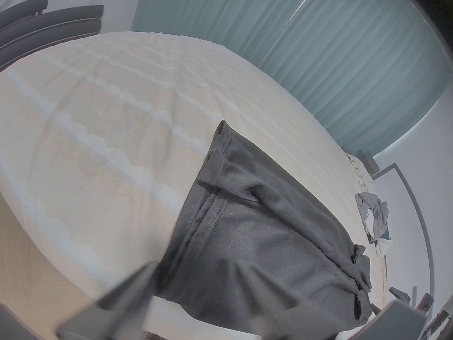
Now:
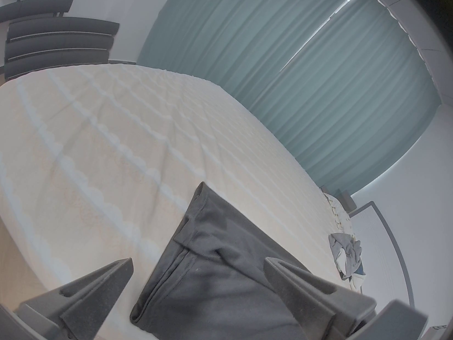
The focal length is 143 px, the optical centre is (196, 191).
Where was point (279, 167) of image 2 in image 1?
[300, 121]
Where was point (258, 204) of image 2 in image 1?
[285, 152]
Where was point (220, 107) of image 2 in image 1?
[227, 62]
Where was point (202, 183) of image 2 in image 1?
[223, 122]
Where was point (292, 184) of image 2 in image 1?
[315, 138]
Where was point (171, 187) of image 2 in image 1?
[186, 129]
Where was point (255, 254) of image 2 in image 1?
[293, 202]
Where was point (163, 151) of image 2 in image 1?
[172, 96]
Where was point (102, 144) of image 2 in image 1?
[101, 95]
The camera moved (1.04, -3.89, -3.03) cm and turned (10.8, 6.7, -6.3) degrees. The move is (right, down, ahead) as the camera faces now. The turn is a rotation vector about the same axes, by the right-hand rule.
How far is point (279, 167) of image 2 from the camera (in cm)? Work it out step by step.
Match in image 1: (300, 121)
Lens distortion: too large to triangulate
Depth ≈ 59.6 cm
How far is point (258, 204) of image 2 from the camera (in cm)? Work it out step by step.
Match in image 1: (285, 152)
Lens distortion: too large to triangulate
Depth ≈ 30.6 cm
